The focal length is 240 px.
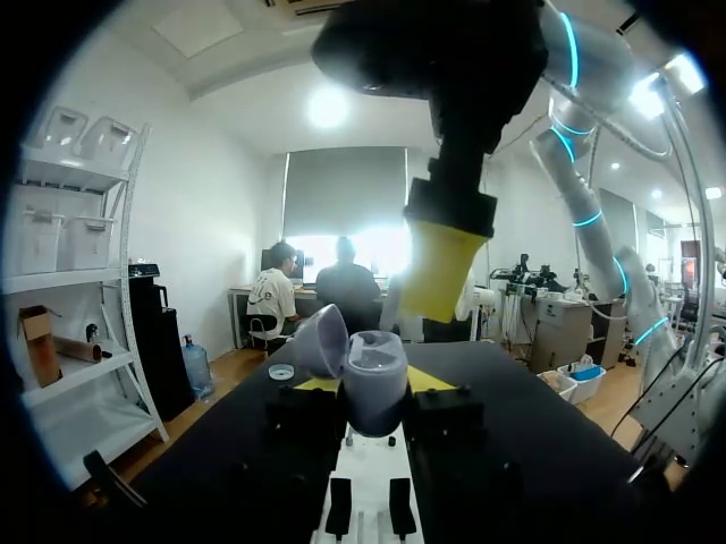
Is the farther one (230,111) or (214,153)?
(214,153)

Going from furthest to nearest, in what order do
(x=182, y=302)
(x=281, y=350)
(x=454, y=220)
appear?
(x=182, y=302)
(x=281, y=350)
(x=454, y=220)

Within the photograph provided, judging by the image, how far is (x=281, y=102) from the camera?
168.1cm

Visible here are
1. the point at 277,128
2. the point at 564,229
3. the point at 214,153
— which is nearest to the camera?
the point at 214,153

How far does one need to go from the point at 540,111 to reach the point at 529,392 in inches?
97.96

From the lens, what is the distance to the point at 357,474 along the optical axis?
21.7 centimetres

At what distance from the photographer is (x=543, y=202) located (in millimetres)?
2530

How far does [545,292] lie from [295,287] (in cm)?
241.8

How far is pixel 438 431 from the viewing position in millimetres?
65

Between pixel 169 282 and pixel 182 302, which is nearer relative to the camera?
pixel 169 282

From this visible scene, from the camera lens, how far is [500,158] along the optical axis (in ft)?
8.652

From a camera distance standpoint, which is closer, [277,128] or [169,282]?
[169,282]

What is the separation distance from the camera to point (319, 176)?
2.856 m

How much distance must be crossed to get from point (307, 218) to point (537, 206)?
304.8 centimetres

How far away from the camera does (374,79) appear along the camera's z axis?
0.095m

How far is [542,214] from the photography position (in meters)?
2.548

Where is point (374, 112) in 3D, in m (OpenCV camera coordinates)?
(0.010, -1.669, 2.004)

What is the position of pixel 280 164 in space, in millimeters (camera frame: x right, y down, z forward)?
(-1301, -1573, 2894)

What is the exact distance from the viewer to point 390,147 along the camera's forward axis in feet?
9.112

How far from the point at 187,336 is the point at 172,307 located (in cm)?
37.3

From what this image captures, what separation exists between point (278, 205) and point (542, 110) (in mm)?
3317

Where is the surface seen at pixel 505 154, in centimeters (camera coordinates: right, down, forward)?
(174.8, -163.4, 252.2)

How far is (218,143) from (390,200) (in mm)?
2132
